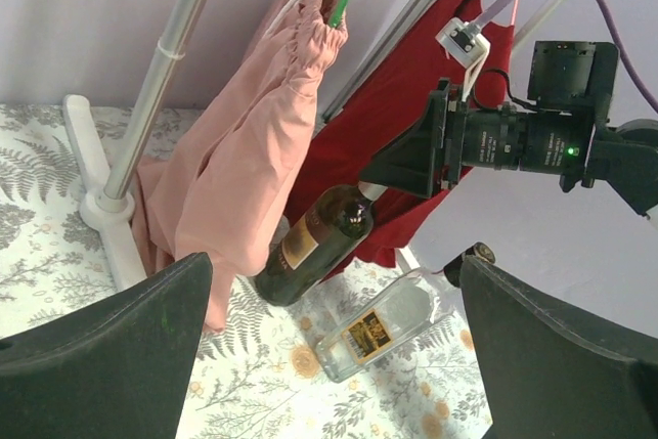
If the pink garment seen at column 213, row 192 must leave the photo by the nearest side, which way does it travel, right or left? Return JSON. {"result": "left"}
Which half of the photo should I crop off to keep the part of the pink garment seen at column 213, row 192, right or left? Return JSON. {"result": "right"}
